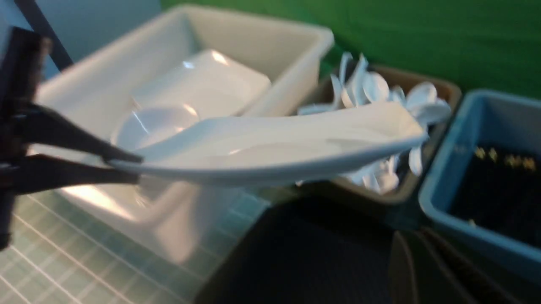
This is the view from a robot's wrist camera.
Prompt: distance camera the small round dish at 152,125
Measure in cm. Return JSON.
Response: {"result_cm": 60.6}

Prompt: distance camera the tray at 313,253
Measure in cm. Return JSON.
Response: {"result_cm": 54.7}

Prompt: How far is the surface at 446,40 from where the picture was taken, in cm? Return JSON.
Response: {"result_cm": 63.5}

